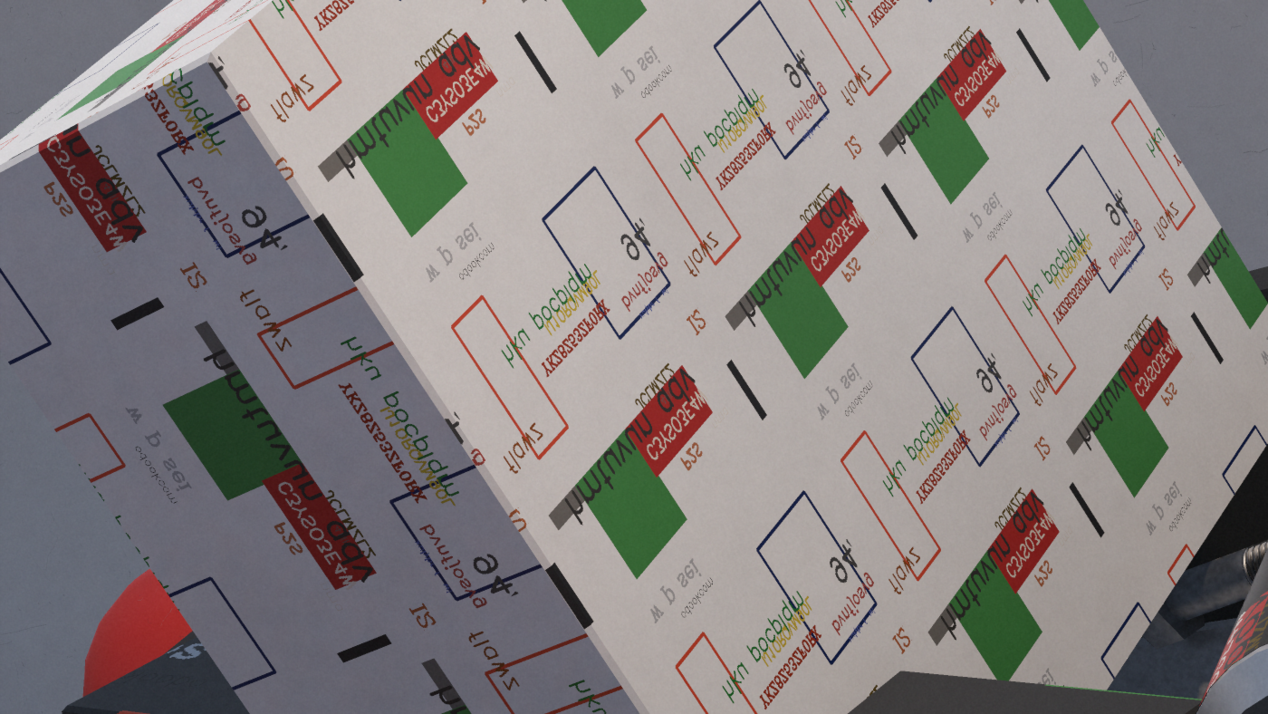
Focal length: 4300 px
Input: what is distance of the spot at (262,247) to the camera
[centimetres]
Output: 56.9cm
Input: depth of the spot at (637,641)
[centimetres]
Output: 58.2cm
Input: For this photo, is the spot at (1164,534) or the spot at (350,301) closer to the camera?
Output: the spot at (350,301)
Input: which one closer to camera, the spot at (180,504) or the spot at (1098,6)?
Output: the spot at (180,504)
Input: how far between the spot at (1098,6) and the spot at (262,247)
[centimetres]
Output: 52.4cm
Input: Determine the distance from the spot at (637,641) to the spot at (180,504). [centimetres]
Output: 6.8cm
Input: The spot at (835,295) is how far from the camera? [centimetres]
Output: 64.2cm
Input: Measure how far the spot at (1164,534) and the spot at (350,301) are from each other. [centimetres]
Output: 17.6cm
